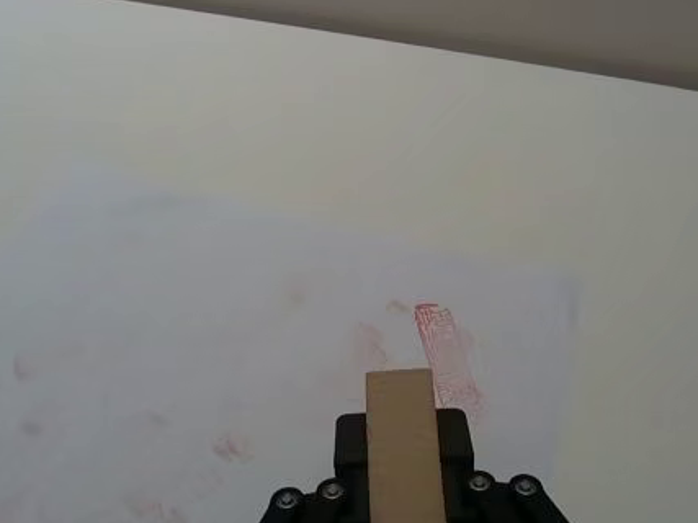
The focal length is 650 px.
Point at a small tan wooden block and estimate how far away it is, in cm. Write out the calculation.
Position in the image: (409, 522)
Endpoints: (367, 467), (438, 464)
Apparent span = sqrt((438 - 367)^2 + (467 - 464)^2) = 71 px
Real span ≈ 1.7 cm
Distance = focal length * real span / apparent span = 650 * 1.7 / 71 = 15.6 cm
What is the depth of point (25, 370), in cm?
22.1
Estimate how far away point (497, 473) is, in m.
0.20
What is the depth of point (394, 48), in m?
0.35
